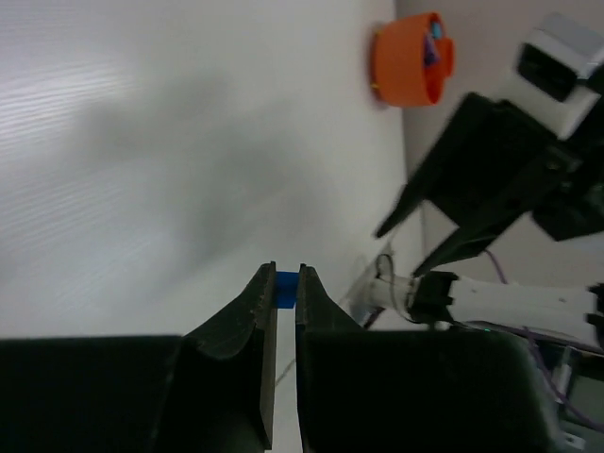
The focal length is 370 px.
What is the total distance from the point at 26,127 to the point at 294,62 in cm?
31.3

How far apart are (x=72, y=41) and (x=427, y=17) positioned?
20.44 inches

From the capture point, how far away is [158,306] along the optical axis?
334 millimetres

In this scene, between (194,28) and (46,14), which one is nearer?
(46,14)

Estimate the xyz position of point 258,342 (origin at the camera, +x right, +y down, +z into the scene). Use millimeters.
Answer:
(-10, 24, 76)

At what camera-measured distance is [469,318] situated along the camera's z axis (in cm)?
58.7

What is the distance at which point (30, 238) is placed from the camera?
24.6cm

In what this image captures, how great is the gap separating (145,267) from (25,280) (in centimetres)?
8.9

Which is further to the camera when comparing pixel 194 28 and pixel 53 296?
pixel 194 28

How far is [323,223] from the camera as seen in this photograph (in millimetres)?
558

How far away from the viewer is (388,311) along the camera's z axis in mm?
816

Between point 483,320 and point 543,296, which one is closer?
point 543,296

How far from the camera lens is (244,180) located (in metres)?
0.409

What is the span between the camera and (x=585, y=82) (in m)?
0.223

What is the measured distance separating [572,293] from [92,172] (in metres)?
0.596

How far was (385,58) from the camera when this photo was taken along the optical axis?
0.605 m

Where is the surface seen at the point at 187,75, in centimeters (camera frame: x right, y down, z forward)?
(-10.7, -13.8, 33.3)

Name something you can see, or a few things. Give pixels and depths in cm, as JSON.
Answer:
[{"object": "white table", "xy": [142, 142], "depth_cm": 30.5}, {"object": "tiny blue plastic brick", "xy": [285, 290], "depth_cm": 13.7}]
